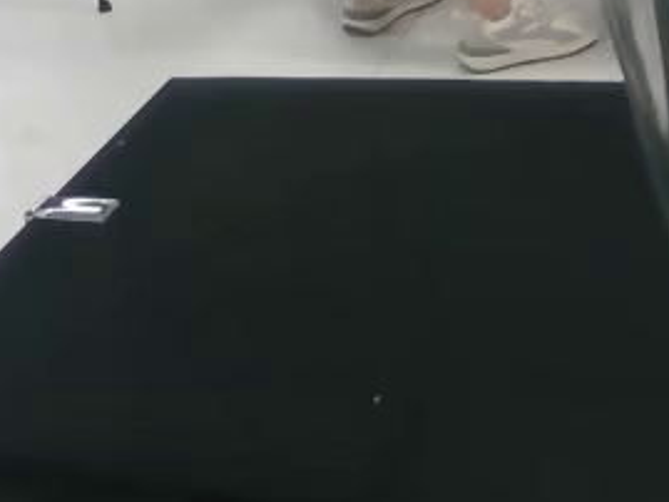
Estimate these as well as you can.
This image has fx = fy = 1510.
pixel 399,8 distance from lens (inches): 108.7
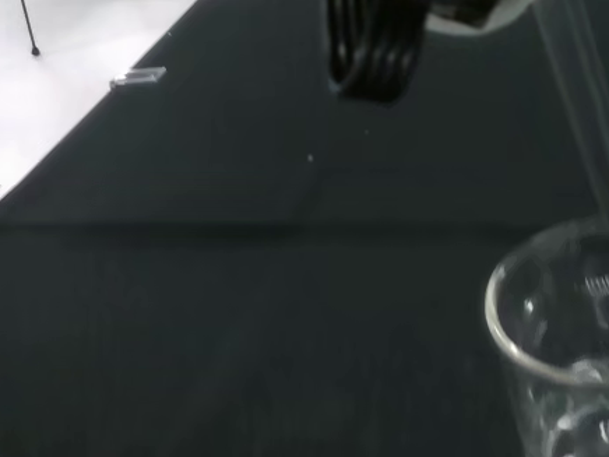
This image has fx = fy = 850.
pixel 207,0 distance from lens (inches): 31.0
